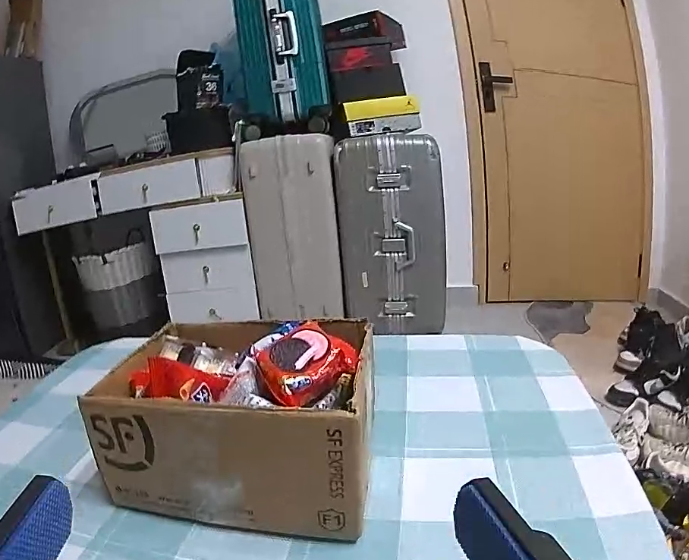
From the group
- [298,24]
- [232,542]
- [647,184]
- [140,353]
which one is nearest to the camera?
[232,542]

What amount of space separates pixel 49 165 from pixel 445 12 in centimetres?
201.4

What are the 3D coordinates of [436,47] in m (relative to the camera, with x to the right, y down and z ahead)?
(0.448, -1.053, 1.896)

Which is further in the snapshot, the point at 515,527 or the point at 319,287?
the point at 319,287

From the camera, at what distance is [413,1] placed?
183.4 centimetres

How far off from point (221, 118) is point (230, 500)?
5.073ft

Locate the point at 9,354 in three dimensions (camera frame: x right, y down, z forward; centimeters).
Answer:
(-157.1, 30.7, 176.8)

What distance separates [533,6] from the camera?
1827 millimetres

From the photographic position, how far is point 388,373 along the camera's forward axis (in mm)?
533

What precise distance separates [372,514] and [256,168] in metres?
1.401

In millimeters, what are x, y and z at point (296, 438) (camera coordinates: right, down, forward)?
(-28, 97, 272)

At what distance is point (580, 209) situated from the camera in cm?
209.3

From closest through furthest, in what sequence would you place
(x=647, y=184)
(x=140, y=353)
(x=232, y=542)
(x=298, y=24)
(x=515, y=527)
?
(x=515, y=527)
(x=232, y=542)
(x=140, y=353)
(x=298, y=24)
(x=647, y=184)

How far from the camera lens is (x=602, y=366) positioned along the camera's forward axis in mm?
1531

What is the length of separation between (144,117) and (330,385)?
6.594 ft

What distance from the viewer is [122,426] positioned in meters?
0.290

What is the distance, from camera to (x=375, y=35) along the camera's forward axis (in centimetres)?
164.0

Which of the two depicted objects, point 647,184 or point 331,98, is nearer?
point 331,98

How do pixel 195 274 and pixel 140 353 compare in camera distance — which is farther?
pixel 195 274

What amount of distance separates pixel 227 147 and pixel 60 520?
1627 millimetres

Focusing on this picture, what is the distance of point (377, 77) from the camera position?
5.368 ft

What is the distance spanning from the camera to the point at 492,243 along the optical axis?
2146 mm

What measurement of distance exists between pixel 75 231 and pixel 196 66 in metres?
0.870
